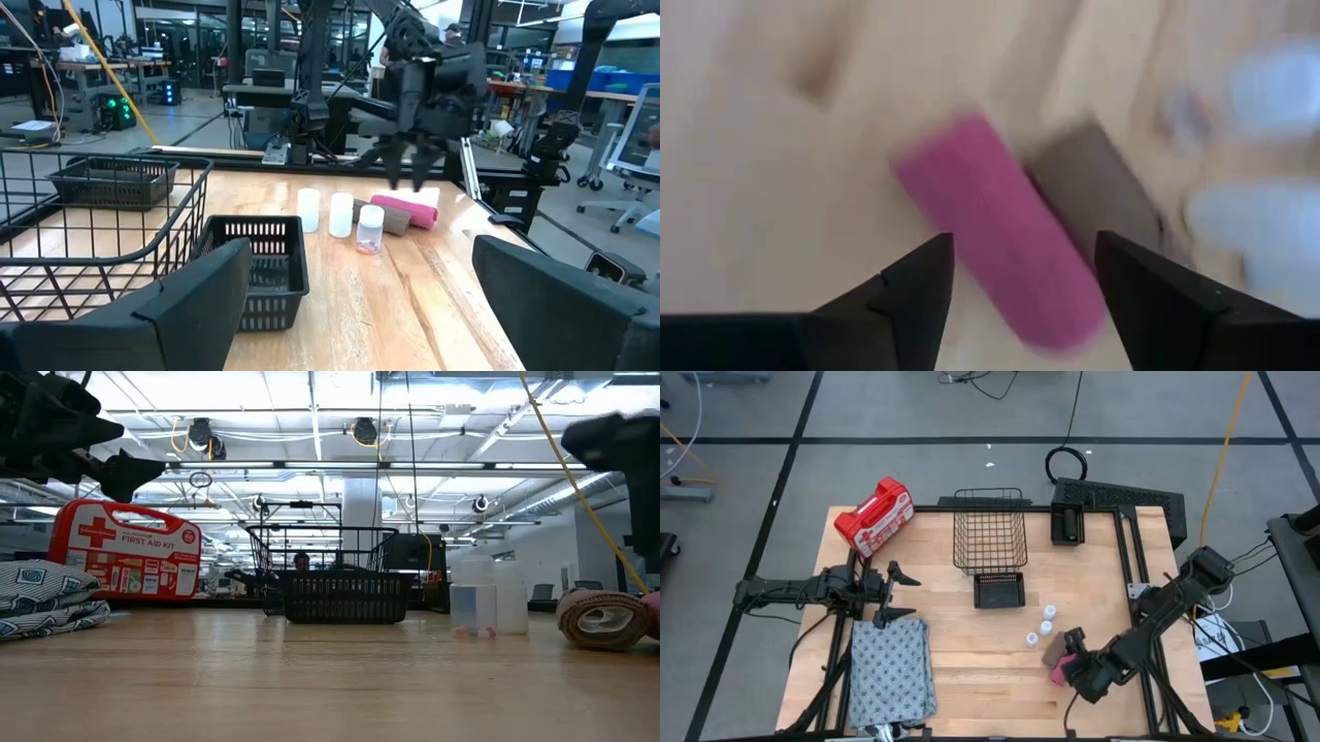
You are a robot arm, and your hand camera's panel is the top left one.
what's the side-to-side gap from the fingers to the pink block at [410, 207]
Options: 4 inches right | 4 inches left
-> 4 inches right
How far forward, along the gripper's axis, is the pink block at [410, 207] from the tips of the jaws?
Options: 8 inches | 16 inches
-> 16 inches
